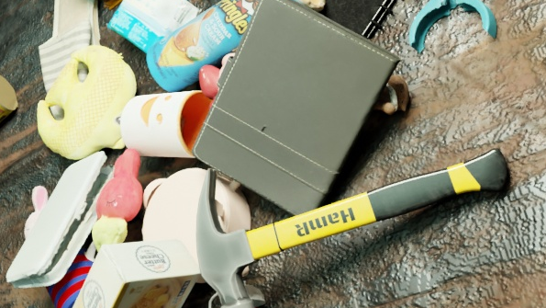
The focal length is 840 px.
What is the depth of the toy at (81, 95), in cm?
118.5
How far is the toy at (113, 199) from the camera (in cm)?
106.0
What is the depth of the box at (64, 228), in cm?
110.6
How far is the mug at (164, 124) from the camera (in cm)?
106.6
